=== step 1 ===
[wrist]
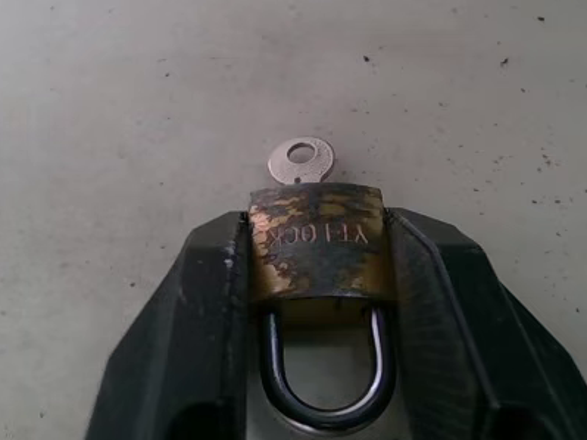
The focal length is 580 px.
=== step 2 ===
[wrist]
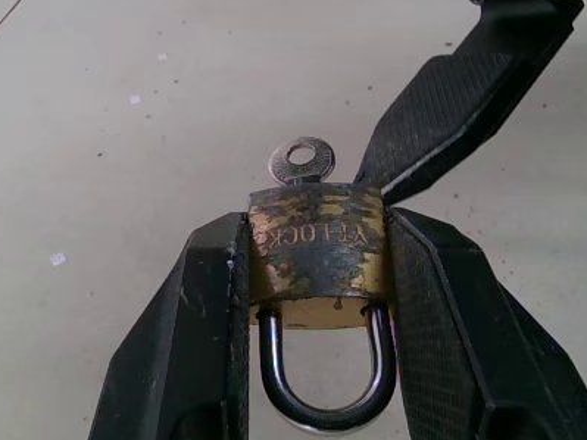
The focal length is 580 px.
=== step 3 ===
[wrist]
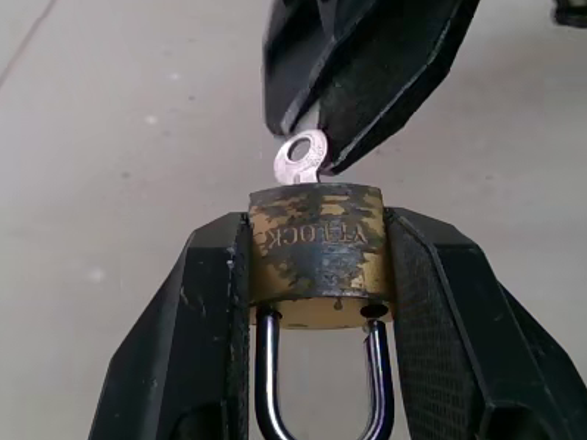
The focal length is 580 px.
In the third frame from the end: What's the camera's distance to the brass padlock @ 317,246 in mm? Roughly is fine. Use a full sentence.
The brass padlock @ 317,246 has a depth from the camera of 91 millimeters.
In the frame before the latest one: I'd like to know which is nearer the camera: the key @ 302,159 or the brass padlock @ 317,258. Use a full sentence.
Between the key @ 302,159 and the brass padlock @ 317,258, the one closer to the camera is the brass padlock.
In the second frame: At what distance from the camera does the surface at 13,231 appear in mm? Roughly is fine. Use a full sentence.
The surface at 13,231 has a depth from the camera of 214 millimeters.
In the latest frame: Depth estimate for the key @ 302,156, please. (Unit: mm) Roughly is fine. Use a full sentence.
The key @ 302,156 has a depth from the camera of 107 millimeters.
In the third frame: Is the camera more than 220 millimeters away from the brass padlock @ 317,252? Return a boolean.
False
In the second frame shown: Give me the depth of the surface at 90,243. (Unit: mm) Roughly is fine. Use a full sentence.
The surface at 90,243 lies at roughly 209 millimeters from the camera.
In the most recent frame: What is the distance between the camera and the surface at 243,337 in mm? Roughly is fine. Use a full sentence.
From the look of it, the surface at 243,337 is 72 millimeters from the camera.
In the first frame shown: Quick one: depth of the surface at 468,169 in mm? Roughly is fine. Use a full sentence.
The depth of the surface at 468,169 is 115 millimeters.
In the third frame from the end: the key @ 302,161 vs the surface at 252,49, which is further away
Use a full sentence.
Between the key @ 302,161 and the surface at 252,49, the object deeper in the scene is the surface at 252,49.
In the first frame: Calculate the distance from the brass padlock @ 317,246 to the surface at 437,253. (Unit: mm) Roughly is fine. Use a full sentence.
In the real scene, the brass padlock @ 317,246 and the surface at 437,253 are separated by 20 millimeters, point to point.
